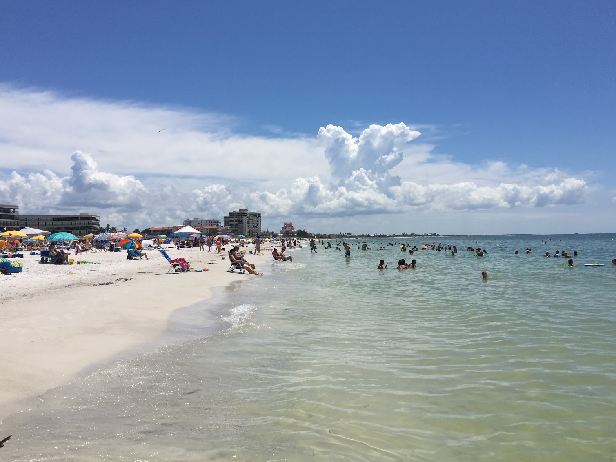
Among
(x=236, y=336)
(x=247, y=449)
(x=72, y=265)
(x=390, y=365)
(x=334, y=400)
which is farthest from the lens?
(x=72, y=265)

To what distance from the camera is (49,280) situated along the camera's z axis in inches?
585

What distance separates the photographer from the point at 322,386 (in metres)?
5.18

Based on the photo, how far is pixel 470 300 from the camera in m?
12.5

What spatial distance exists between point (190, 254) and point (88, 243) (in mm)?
21314

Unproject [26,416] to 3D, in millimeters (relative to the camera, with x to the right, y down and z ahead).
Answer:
(-2889, 1910, 3919)

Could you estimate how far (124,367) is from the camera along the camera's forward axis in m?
5.67

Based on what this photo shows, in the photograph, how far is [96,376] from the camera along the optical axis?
5.23 meters

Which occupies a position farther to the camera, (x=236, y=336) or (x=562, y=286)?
(x=562, y=286)

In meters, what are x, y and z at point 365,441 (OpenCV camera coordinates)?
(0.57, 2.08, 3.82)

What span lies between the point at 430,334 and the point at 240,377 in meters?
4.40

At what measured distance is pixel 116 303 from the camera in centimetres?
957

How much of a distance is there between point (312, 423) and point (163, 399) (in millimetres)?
1825

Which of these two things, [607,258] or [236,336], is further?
[607,258]

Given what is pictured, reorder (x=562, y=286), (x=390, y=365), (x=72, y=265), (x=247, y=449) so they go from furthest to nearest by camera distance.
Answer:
(x=72, y=265), (x=562, y=286), (x=390, y=365), (x=247, y=449)

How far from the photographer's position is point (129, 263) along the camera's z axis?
1008 inches

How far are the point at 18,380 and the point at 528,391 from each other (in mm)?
6456

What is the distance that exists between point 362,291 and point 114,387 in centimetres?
1119

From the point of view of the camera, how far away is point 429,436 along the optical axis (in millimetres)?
3938

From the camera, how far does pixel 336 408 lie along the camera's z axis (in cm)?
454

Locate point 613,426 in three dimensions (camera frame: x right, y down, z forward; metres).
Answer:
(3.26, 2.09, 4.16)

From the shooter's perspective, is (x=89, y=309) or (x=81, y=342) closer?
(x=81, y=342)

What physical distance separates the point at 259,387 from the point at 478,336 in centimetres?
494
